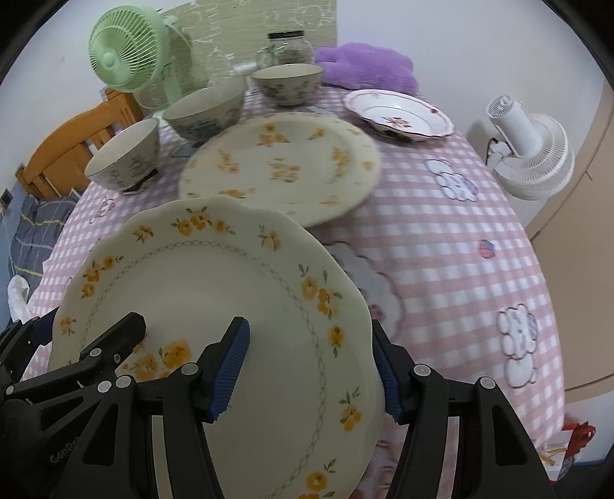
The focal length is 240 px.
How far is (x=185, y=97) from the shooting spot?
0.893ft

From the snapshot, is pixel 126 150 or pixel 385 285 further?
pixel 126 150

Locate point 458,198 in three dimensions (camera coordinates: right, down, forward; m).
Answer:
(0.176, -0.074, 0.224)

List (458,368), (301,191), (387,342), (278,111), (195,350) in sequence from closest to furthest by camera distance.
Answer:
1. (387,342)
2. (195,350)
3. (458,368)
4. (301,191)
5. (278,111)

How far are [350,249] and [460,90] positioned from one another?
644mm

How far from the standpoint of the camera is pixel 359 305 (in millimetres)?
96

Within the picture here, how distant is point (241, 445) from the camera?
91 mm

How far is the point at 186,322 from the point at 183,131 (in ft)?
0.845

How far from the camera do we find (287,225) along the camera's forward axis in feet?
0.401

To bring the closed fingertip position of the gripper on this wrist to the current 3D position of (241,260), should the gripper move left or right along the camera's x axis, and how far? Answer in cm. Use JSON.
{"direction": "left", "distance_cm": 3.8}

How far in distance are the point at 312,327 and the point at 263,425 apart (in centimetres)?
5.7

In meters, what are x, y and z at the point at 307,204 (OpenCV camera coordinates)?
(0.002, -0.045, 0.178)

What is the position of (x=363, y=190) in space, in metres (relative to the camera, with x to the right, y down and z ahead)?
(0.048, -0.060, 0.185)

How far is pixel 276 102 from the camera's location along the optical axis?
0.328 meters

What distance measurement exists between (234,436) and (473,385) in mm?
113

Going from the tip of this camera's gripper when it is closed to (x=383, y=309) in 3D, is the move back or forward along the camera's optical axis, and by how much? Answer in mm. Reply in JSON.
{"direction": "forward", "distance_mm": 39}

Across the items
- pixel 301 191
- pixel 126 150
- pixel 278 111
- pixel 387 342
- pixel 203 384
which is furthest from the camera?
pixel 278 111

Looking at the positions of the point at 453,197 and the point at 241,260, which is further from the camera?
the point at 453,197

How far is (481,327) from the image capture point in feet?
0.501

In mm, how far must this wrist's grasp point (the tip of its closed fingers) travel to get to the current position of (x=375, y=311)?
64

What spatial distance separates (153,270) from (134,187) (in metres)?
0.207

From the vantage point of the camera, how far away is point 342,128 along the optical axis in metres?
0.241

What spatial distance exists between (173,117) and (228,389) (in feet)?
1.163

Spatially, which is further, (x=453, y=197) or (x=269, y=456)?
(x=453, y=197)

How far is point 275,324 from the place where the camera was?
118 millimetres

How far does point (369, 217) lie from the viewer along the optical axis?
8.33 inches

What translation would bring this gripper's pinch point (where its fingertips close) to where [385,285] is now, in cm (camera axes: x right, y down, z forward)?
(6.1, -1.9, 4.8)
